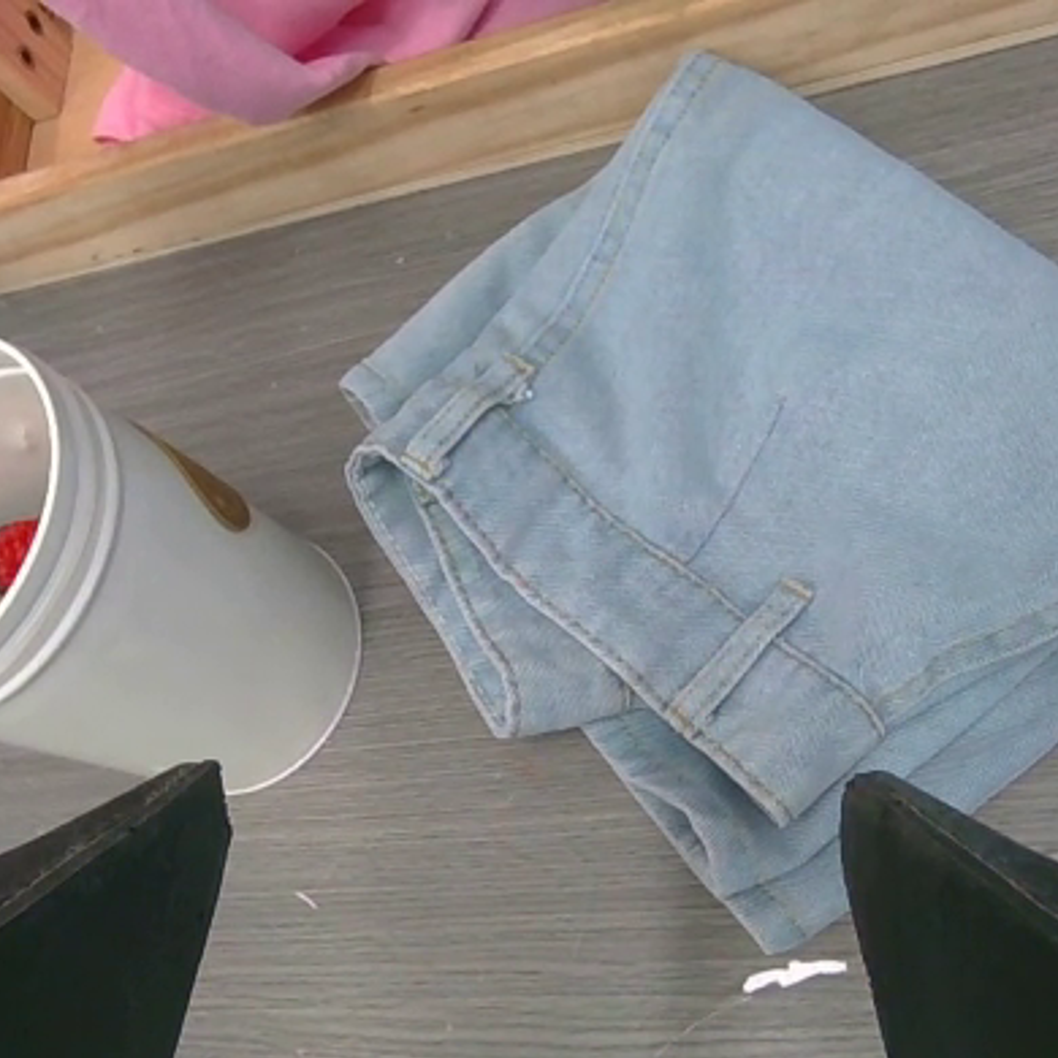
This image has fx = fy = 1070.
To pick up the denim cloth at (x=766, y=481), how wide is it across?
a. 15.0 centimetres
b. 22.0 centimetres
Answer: b
